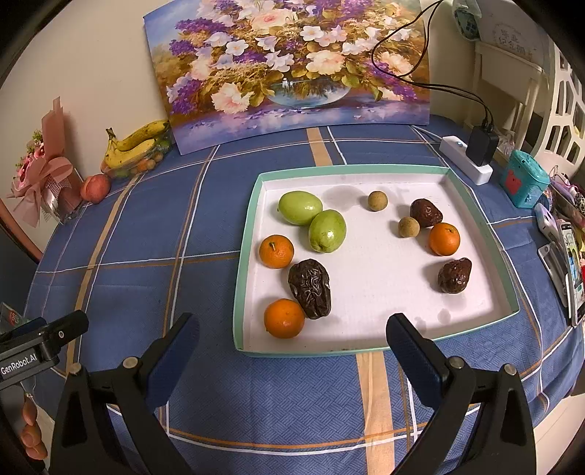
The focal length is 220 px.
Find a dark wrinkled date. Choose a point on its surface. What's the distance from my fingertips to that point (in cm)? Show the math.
Where the fingertips would meet: pixel (293, 312), depth: about 12.9 cm
Dark wrinkled date: pixel (307, 276), depth: about 19.8 cm
Ahead = object depth - fingertip depth = 19.8 - 12.9 = 6.9 cm
Right of the fingertips: about 1.3 cm
Down from the fingertips: about -1.4 cm
Straight-line distance = sqrt(ahead^2 + right^2 + down^2) = sqrt(6.9^2 + 1.3^2 + (-1.4)^2) = 7.2 cm
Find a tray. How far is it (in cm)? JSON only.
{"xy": [380, 274], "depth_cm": 21.9}
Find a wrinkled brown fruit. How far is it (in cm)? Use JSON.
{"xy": [453, 274], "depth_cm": 17.4}
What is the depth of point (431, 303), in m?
0.192
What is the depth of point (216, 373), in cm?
18.6
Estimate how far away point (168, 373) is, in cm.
6.8
